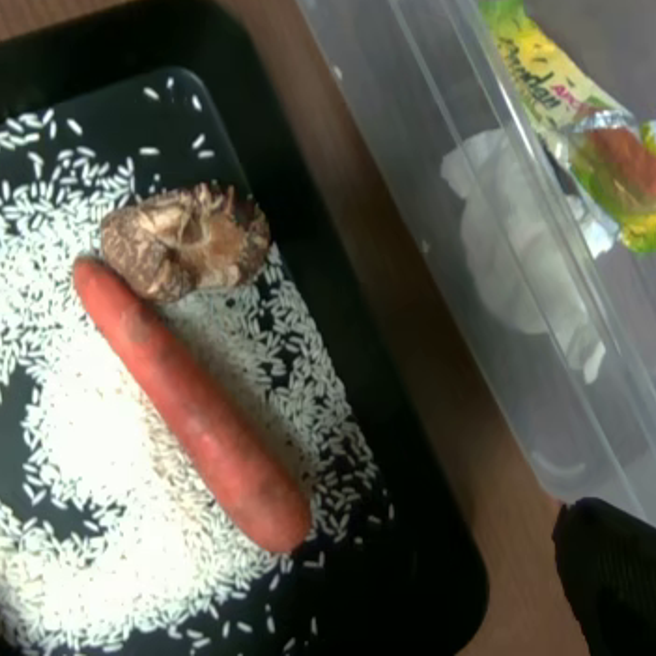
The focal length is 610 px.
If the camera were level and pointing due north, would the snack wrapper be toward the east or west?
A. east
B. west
A. east

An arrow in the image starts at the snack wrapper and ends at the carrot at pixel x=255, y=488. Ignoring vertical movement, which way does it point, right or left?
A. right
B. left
B. left

